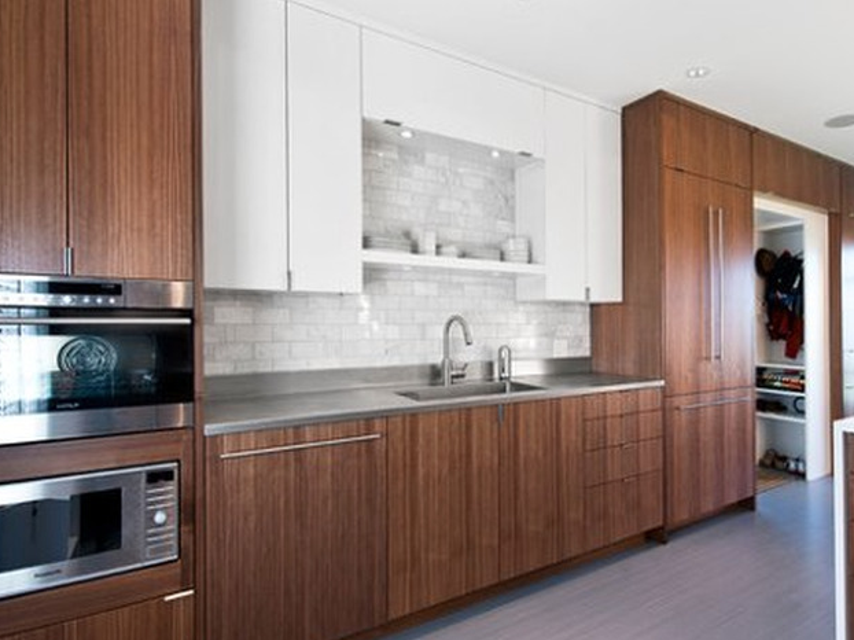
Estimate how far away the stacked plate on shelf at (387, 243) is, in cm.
265.6
